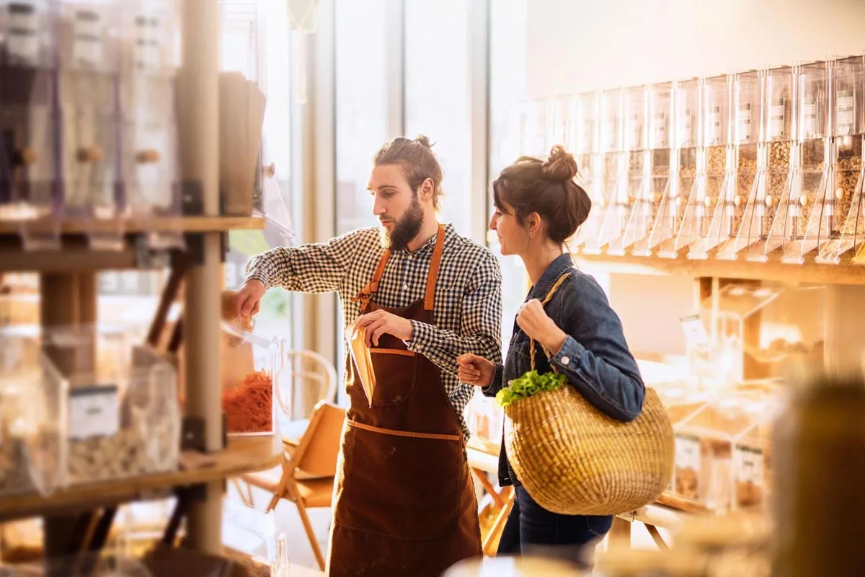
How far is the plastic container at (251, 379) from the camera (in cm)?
179.5
